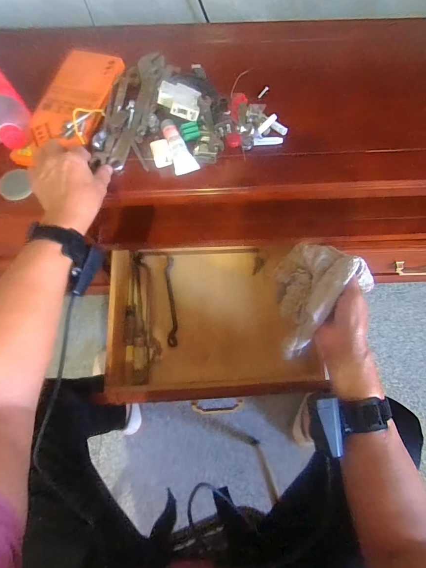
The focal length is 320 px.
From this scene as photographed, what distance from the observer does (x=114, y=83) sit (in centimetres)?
53.4

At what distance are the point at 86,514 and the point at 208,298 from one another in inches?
17.88

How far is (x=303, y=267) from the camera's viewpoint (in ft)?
1.486

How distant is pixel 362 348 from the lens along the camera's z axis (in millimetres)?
390

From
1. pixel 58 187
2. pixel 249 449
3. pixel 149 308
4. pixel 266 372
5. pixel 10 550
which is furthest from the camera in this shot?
pixel 249 449

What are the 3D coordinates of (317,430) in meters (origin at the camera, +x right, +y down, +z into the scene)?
(0.126, 0.176, 0.373)

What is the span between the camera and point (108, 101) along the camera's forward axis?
52.8 cm

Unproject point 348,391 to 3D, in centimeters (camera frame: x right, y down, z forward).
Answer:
(16.9, 13.4, 38.3)

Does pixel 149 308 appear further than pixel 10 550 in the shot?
Yes

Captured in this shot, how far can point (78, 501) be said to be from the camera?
436 millimetres

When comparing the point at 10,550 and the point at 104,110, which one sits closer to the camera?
the point at 10,550

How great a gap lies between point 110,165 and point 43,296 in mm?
253

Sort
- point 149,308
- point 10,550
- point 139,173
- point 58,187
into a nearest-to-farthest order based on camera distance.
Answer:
point 10,550
point 58,187
point 139,173
point 149,308

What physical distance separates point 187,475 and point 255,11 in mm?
1135

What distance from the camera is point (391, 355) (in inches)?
35.55

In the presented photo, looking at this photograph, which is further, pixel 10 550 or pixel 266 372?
pixel 266 372

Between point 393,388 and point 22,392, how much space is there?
3.020 feet

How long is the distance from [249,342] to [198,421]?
314 millimetres

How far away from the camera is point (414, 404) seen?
86.0 centimetres

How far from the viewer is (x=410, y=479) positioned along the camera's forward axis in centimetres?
34.7

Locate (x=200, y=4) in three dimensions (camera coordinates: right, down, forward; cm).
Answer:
(-2.5, -62.3, 70.4)

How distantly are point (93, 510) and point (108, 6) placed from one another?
985 mm

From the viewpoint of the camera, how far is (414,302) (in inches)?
36.99
